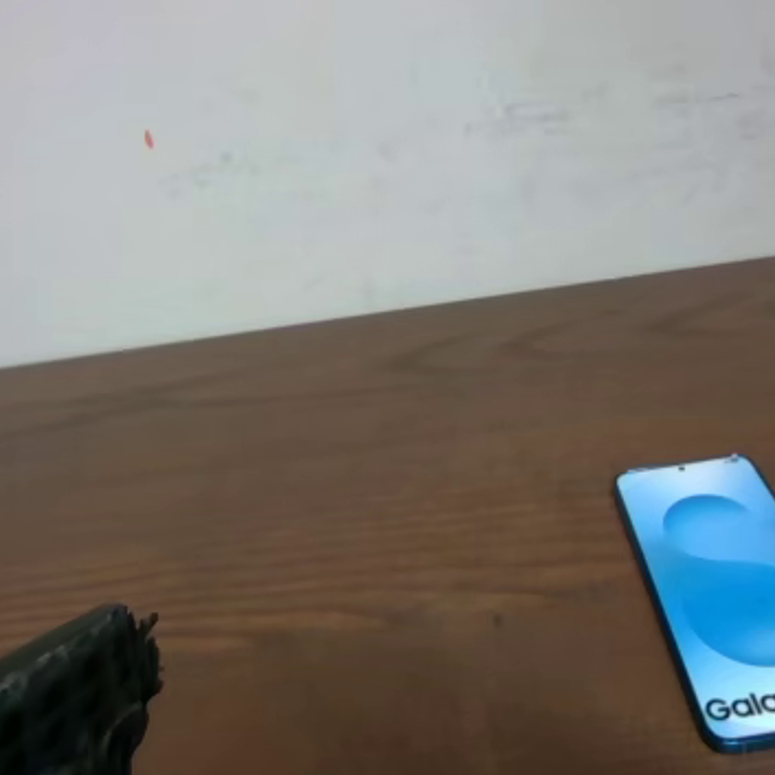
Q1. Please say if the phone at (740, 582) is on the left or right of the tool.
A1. right

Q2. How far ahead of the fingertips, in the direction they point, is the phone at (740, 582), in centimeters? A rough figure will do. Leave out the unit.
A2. 17

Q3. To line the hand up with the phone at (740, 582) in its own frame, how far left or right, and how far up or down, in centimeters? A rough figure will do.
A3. 11 to the right and 14 down

